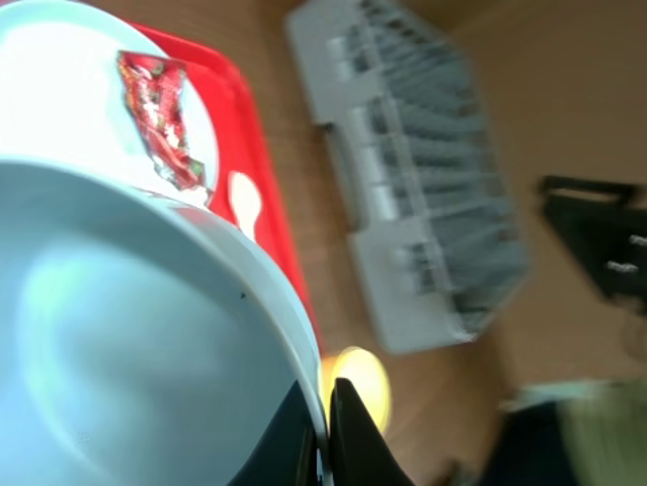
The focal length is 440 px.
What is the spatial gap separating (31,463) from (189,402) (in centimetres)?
4.4

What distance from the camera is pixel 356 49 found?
55.1 cm

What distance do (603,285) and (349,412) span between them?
288 mm

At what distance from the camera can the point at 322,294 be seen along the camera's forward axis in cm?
50.0

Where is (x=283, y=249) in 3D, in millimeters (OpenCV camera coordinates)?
(-41, 6, 451)

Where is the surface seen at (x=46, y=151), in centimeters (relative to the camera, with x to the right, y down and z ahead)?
(-18.6, -6.1, 29.2)

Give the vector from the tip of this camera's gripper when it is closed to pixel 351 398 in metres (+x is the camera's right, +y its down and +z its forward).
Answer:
(0.005, -0.005, -0.014)

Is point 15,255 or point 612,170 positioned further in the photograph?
point 612,170

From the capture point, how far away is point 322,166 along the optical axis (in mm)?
570

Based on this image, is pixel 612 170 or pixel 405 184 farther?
pixel 612 170

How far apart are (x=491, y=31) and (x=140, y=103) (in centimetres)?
74.0

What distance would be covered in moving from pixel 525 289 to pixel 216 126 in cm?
74.2

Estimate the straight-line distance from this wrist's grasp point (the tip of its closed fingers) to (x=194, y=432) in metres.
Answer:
0.062

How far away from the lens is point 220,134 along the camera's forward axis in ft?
1.406

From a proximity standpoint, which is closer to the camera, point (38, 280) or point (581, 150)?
point (38, 280)

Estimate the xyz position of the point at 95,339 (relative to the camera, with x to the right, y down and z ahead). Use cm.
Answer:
(-6.9, 2.9, 13.3)

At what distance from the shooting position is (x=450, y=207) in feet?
2.266

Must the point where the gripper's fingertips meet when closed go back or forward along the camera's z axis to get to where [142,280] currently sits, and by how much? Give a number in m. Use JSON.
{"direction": "forward", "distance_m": 0.035}

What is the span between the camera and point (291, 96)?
0.553 meters

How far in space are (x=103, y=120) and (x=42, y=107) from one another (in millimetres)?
42

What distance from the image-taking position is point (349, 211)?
1.943ft

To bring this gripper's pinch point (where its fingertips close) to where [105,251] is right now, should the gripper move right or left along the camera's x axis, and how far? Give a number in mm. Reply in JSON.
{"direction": "left", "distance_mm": 63}

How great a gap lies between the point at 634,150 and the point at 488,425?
55.3 centimetres

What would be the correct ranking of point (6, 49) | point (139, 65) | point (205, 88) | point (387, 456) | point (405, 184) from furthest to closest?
point (405, 184) > point (205, 88) > point (139, 65) > point (6, 49) > point (387, 456)

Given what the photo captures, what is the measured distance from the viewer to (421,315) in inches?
21.24

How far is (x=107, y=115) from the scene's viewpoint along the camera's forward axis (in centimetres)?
33.4

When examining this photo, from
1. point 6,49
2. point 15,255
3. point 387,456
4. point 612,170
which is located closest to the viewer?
point 387,456
